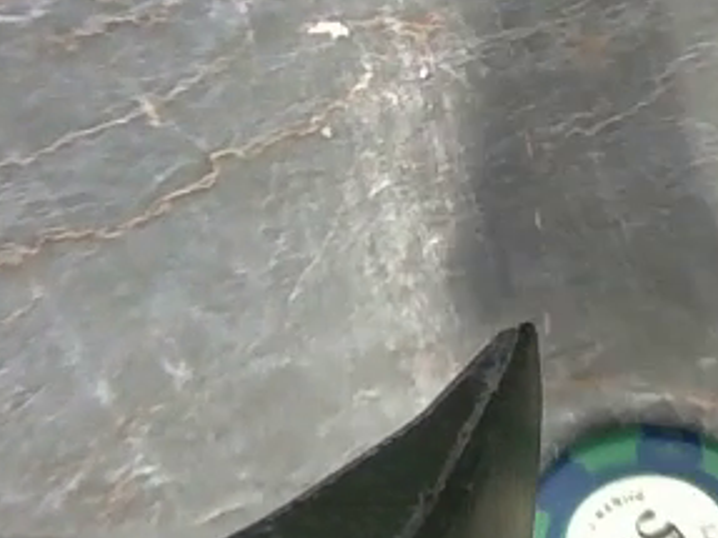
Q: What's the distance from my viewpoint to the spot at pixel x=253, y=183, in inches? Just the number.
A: 6.2
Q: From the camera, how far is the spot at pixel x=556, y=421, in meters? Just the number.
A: 0.164
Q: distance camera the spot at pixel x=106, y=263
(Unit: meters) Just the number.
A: 0.169
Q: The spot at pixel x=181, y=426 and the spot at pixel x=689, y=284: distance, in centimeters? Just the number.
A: 8.0
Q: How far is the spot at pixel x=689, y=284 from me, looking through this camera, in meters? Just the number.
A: 0.150
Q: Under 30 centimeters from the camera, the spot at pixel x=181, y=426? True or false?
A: True.
